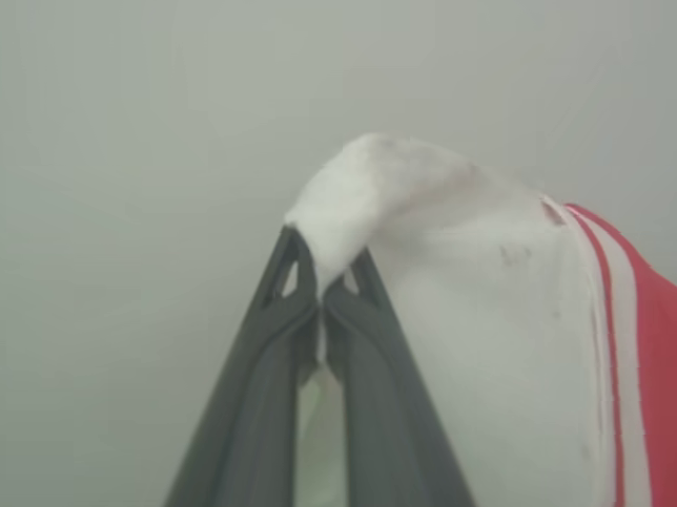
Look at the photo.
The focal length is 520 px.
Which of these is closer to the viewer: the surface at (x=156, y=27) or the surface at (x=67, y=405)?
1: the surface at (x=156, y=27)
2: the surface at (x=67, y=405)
1: the surface at (x=156, y=27)
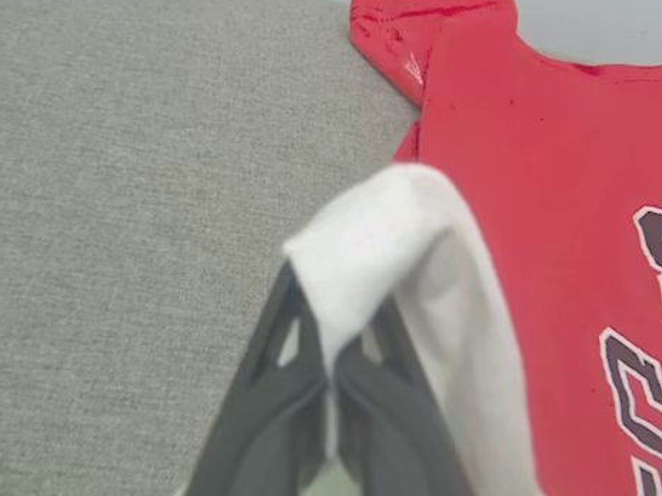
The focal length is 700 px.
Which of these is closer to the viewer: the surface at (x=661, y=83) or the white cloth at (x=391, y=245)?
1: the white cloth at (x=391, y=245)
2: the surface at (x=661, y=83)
1: the white cloth at (x=391, y=245)
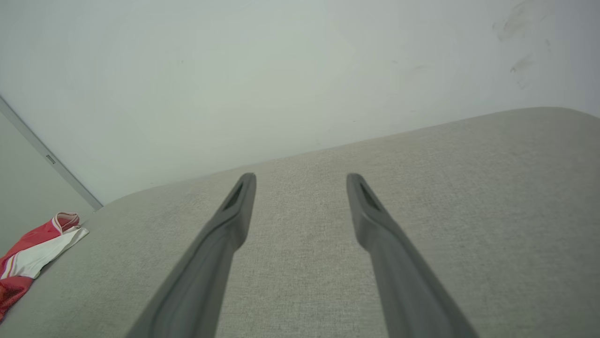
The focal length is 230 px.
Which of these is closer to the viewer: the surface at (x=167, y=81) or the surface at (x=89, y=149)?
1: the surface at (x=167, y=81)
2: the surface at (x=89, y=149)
1: the surface at (x=167, y=81)
